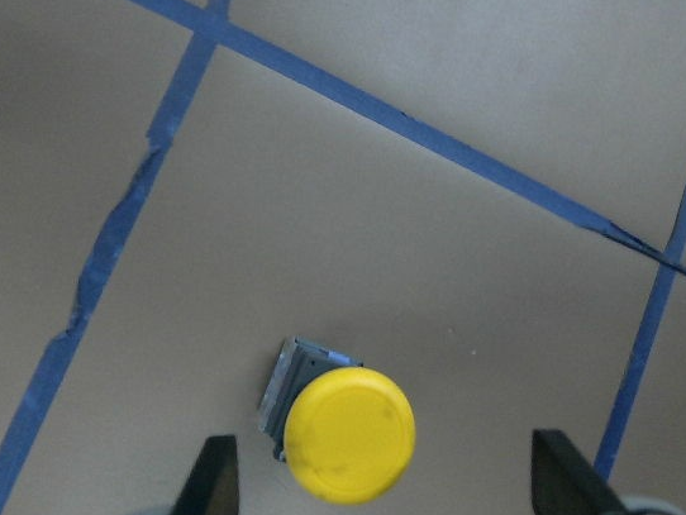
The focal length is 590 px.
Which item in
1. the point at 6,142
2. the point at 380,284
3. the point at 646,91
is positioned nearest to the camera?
the point at 6,142

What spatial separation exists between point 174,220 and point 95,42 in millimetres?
73

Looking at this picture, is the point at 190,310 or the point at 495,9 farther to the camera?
the point at 495,9

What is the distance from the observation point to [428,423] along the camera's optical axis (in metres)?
0.254

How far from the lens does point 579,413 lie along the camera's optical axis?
27.4 centimetres

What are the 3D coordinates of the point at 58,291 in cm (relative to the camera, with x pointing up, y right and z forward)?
(-1.3, -10.4, 21.6)

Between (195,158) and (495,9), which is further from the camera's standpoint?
(495,9)

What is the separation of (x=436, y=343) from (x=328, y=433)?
0.334 ft

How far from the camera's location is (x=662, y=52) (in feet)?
0.946

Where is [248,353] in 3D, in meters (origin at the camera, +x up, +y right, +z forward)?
(-0.038, -0.037, 0.234)

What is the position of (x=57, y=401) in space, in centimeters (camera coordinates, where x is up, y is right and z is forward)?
(-5.3, -10.5, 21.6)

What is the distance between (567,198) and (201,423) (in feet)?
0.618

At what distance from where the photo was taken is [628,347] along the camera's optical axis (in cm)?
28.2

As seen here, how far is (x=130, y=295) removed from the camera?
0.223 metres

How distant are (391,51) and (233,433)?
171 mm

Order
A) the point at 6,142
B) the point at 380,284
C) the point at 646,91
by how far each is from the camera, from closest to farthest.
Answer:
1. the point at 6,142
2. the point at 380,284
3. the point at 646,91

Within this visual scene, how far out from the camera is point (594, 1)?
0.912 feet

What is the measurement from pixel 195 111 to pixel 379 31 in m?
0.086

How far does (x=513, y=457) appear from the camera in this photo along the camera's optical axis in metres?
0.265

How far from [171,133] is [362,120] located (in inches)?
3.07

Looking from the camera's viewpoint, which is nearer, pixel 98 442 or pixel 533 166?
pixel 98 442

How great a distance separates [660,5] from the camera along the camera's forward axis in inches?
11.35

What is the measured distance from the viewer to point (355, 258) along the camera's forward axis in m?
0.246
